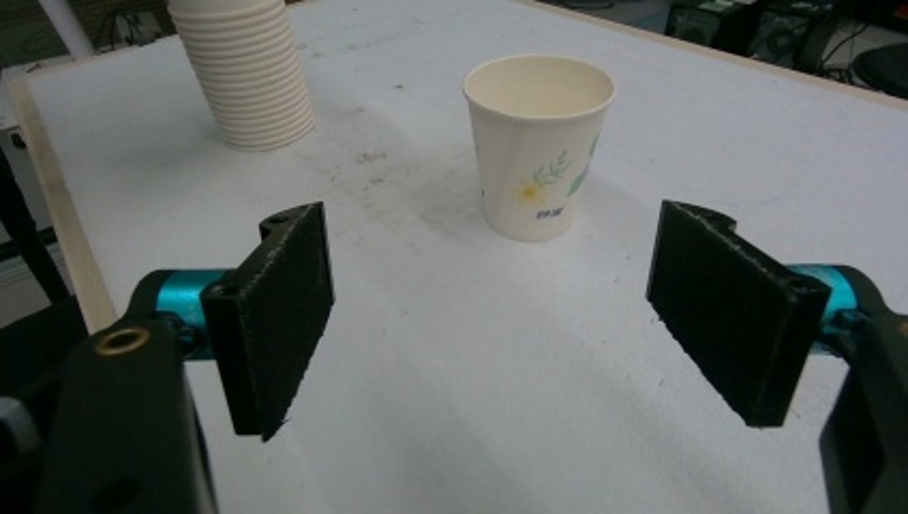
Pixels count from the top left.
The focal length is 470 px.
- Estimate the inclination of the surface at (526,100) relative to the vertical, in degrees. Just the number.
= 17
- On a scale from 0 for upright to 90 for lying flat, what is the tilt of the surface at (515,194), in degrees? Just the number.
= 6
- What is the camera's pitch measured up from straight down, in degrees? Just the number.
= 46
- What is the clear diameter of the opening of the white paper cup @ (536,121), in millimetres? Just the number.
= 65
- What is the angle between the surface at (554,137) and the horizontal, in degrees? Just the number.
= 81
